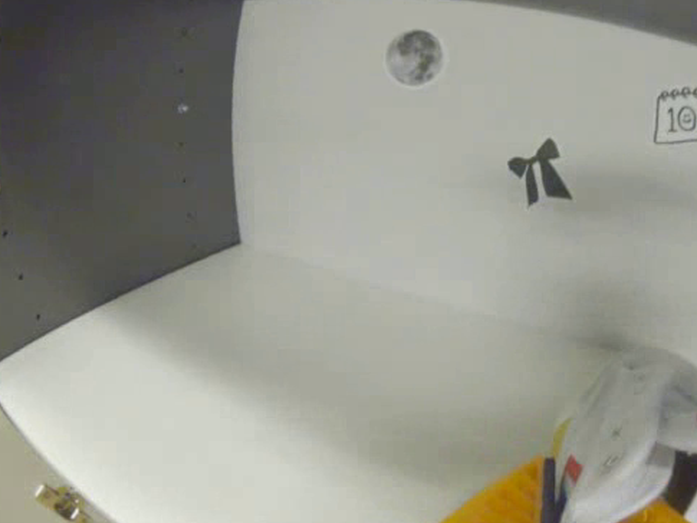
> In this picture, how far from the camera is the spot at pixel (x=275, y=285) in cm? Return JSON.
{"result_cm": 36}
> Report the point-to-point distance between the spot at pixel (x=506, y=329) and the spot at pixel (x=239, y=431). Measure in cm. Return JSON.
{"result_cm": 20}
> In this picture, how far from the camera is the spot at pixel (x=654, y=482) in cm? Return JSON.
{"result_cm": 9}
> Estimate the distance between the camera and the spot at pixel (x=506, y=329). Measure in cm. Return JSON.
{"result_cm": 31}
> Depth-wise, the spot at pixel (x=239, y=431) or the spot at pixel (x=398, y=19): which comes first? Return JSON.
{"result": "spot at pixel (x=239, y=431)"}
> The spot at pixel (x=666, y=186) or the spot at pixel (x=592, y=302), farther from camera? Return JSON.
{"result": "spot at pixel (x=592, y=302)"}
> need distance the spot at pixel (x=592, y=302) to the spot at pixel (x=654, y=482)
Measure in cm. Return JSON.
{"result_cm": 21}
